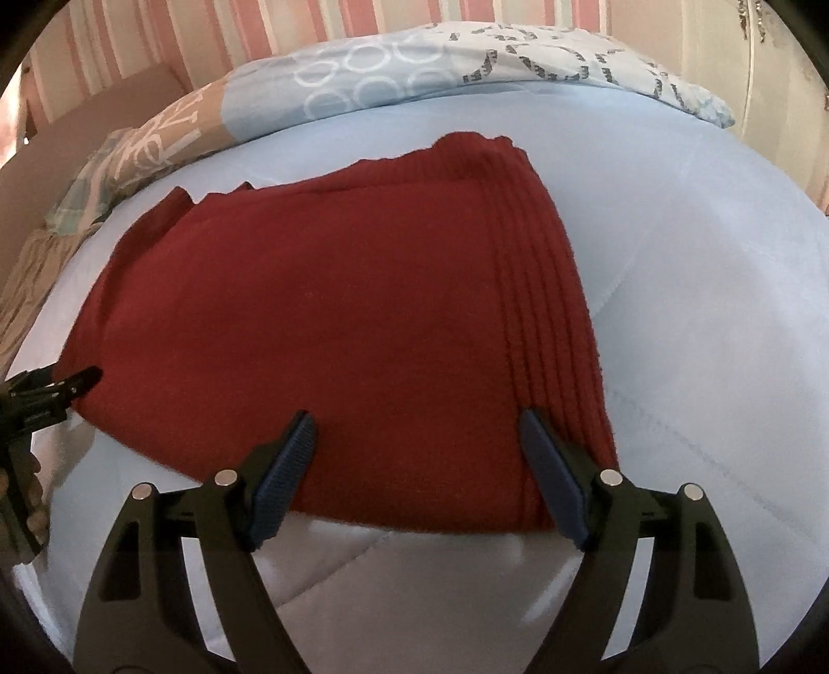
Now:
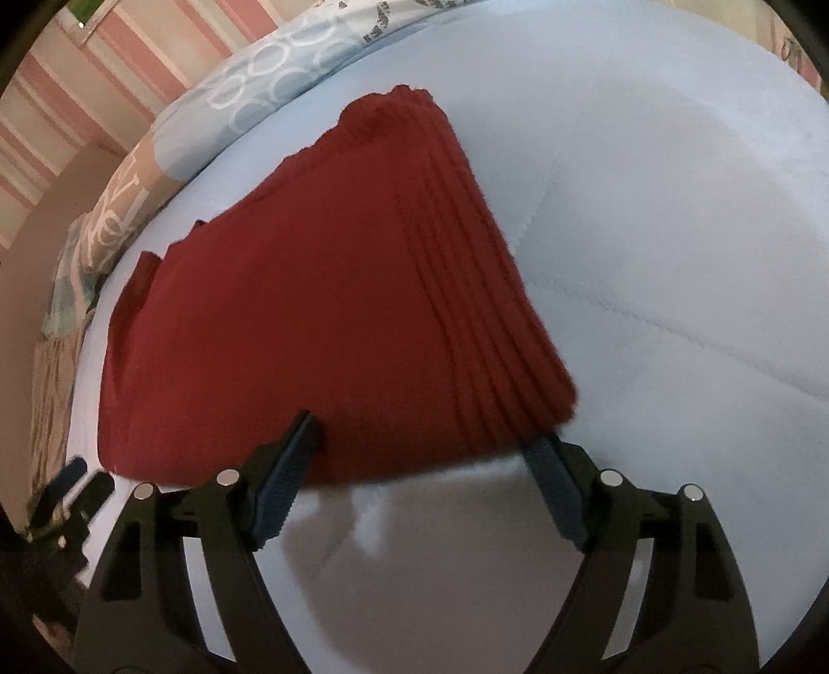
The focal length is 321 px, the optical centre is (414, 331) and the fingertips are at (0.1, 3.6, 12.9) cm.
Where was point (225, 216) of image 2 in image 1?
[278, 191]
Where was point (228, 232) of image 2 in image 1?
[278, 207]
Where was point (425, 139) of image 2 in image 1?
[529, 200]
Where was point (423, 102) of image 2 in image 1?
[525, 162]
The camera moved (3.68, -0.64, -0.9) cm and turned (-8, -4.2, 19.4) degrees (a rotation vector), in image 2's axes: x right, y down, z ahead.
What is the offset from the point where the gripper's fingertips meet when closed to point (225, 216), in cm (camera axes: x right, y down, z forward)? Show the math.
Same point in image 1: (278, 191)
Lens distortion: too large to triangulate
Estimated depth: about 24.3 cm
Right of the camera: about -17.4 cm
Down from the camera: about -10.5 cm
Offset = (right, down, depth) - fingertips = (-17.4, -10.5, 24.3) - (0.1, 3.6, 12.9) = (-17.5, -14.1, 11.4) cm
Is that point where the fingertips would close? no
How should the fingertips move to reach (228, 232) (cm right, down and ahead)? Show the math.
Same point in image 1: (278, 207)
Lens distortion: too large to triangulate
Estimated depth: about 22.3 cm
Right of the camera: about -15.4 cm
Down from the camera: about -8.2 cm
Offset = (right, down, depth) - fingertips = (-15.4, -8.2, 22.3) - (0.1, 3.6, 12.9) = (-15.5, -11.8, 9.4) cm
Is that point where the fingertips would close? no
